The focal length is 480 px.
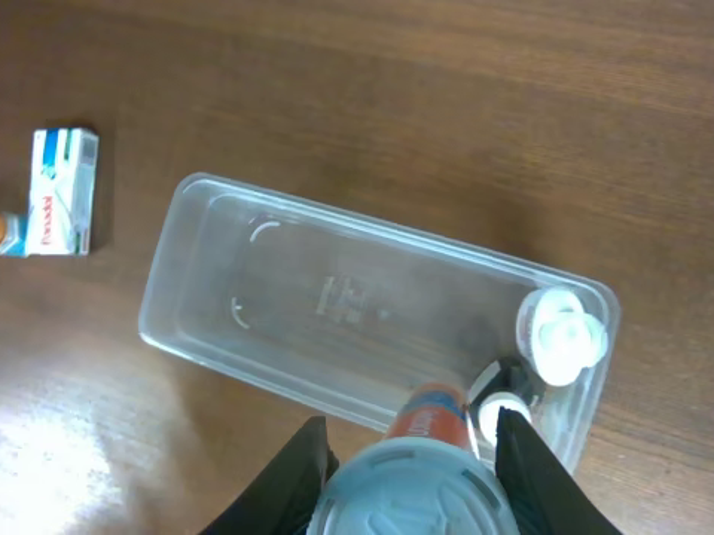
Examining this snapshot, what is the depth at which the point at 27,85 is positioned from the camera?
0.542 m

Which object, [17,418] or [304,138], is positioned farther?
[17,418]

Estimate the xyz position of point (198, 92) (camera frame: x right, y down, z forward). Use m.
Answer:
(-0.156, -0.173, 0.488)

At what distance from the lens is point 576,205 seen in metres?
0.388

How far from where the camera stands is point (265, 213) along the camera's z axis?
458 mm

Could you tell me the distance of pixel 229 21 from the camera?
486 millimetres

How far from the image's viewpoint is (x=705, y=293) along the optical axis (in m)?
0.358

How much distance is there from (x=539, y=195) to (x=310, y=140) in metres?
0.213

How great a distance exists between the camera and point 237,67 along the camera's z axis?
47.9cm

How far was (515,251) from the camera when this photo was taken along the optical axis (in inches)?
15.67

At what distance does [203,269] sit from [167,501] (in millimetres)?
219

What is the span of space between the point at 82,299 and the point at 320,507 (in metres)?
0.501

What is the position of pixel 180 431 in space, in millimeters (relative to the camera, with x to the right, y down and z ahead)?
(-164, 154, 464)

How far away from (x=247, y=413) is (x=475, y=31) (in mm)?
402

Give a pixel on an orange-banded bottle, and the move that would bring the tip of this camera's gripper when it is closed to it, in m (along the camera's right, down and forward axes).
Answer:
(405,498), offset (0.001, 0.001, -0.021)

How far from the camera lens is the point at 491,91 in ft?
1.357

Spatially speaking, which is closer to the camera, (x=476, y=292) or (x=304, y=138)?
(x=476, y=292)

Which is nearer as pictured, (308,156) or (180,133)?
(308,156)
